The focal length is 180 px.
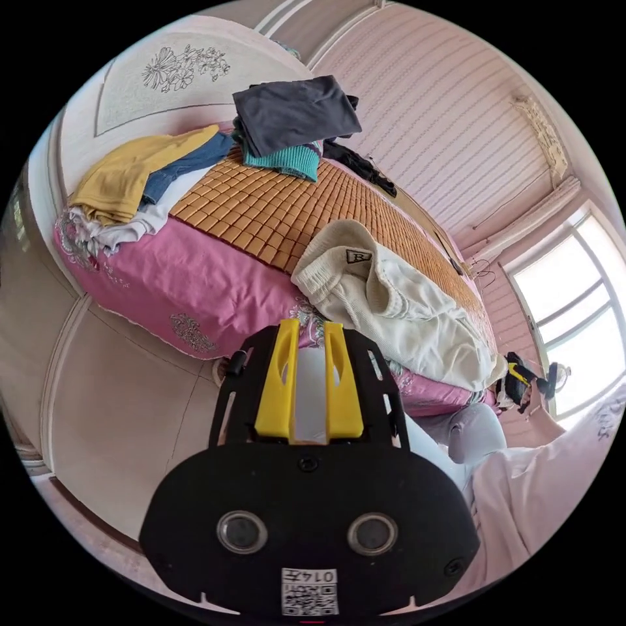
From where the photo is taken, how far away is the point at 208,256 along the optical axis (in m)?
0.25

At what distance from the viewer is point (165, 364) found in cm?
55.4

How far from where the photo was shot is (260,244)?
0.992 ft

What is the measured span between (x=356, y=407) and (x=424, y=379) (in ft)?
1.41

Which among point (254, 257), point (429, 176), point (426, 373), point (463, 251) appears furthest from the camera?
point (463, 251)

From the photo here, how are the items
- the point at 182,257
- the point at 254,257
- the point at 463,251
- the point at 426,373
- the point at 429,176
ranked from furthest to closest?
the point at 463,251 → the point at 429,176 → the point at 426,373 → the point at 254,257 → the point at 182,257

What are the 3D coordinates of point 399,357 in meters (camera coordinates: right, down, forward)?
(0.171, 0.076, 0.340)

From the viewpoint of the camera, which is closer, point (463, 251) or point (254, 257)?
point (254, 257)

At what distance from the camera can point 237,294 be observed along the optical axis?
256 millimetres

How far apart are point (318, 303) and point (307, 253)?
0.10m

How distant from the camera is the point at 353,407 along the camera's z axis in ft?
0.23

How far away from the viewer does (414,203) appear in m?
1.51

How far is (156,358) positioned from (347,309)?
2.383ft

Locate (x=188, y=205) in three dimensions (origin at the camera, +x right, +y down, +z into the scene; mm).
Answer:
(-238, -215, 257)

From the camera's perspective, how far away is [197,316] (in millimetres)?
261

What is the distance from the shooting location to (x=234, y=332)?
0.27 meters

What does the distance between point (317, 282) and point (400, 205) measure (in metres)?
1.26

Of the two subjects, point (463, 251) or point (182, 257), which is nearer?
point (182, 257)

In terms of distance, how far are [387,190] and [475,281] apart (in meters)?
1.41

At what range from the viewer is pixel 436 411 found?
0.53 m

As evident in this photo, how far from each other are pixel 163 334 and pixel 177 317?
0.355ft

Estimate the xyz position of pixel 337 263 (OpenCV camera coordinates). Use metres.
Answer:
(0.042, -0.100, 0.321)
